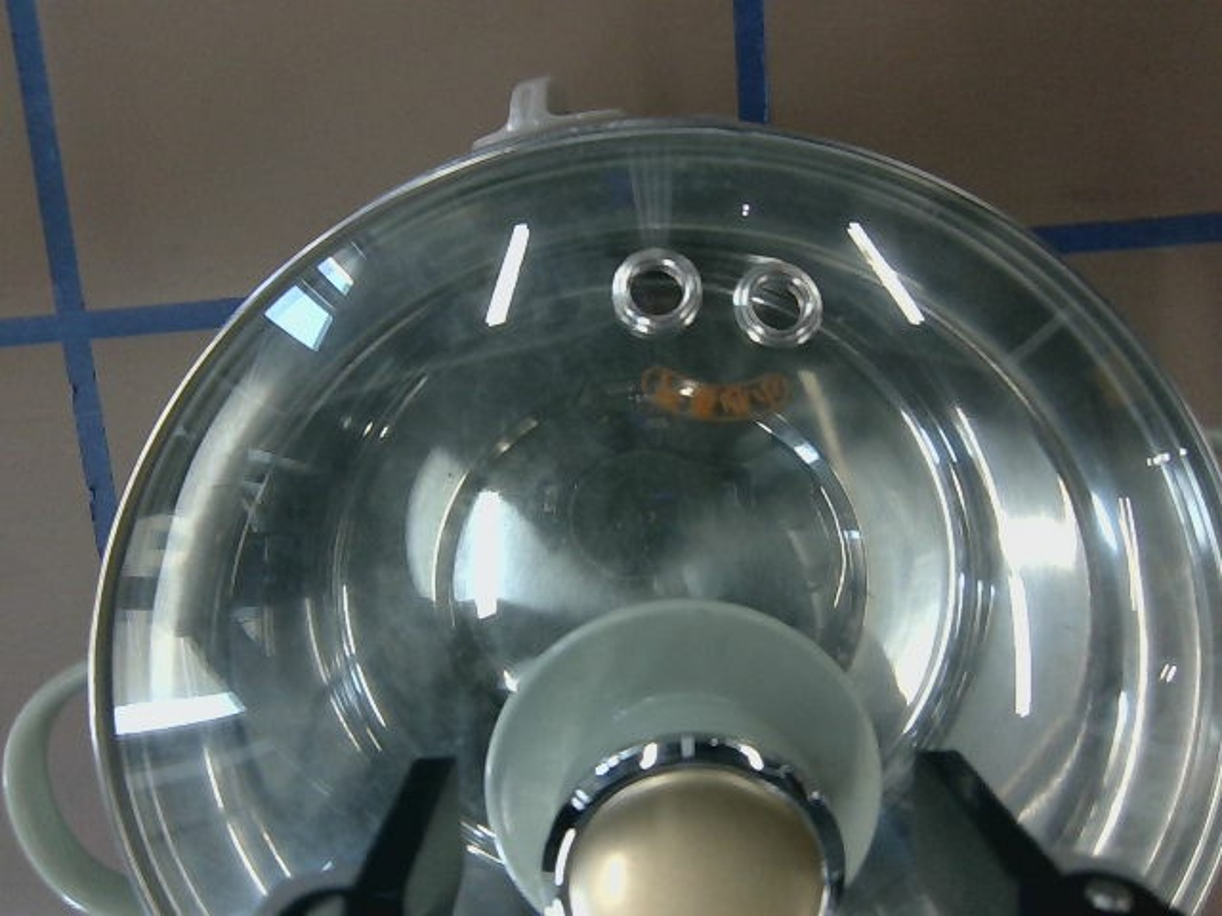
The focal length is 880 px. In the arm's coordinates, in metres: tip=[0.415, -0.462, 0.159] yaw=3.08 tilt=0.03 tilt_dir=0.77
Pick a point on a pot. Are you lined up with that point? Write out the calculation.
Pot: at (392, 533)
Spot straight below the gripper: (682, 783)
Offset right in the image ≈ -0.072 m
Offset up in the image ≈ 0.032 m
Image right, in the arm's axes = (cos(yaw), sin(yaw)) = (cos(3.08), sin(3.08)) = (-0.998, 0.062)
Image up, in the arm's axes = (-sin(yaw), cos(yaw)) = (-0.062, -0.998)
Move = offset right × image right + offset up × image up = -0.072 × (-0.998, 0.062) + 0.032 × (-0.062, -0.998) = (0.070, -0.036) m
New position = tip + move = (0.415, -0.462) + (0.070, -0.036) = (0.485, -0.498) m
Length of the move = √(0.070² + (-0.036)²) = 0.079 m
Lined up (within 0.02 m)? 0.079 ≥ 0.02, so no
